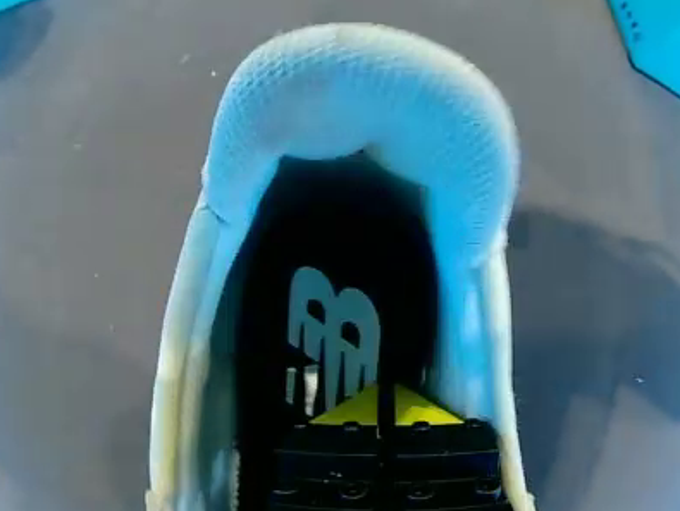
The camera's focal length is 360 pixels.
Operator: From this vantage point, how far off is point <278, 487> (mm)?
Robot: Around 65 mm
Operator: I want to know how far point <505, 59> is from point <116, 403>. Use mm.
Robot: Around 279 mm
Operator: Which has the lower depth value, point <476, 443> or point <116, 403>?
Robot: Point <476, 443>
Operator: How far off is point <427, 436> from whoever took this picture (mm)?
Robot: Around 74 mm
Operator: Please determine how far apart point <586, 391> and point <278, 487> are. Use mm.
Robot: Around 174 mm
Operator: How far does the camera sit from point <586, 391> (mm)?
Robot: Around 155 mm
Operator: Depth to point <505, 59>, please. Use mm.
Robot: Around 178 mm
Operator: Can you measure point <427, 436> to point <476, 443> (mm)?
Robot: Around 11 mm
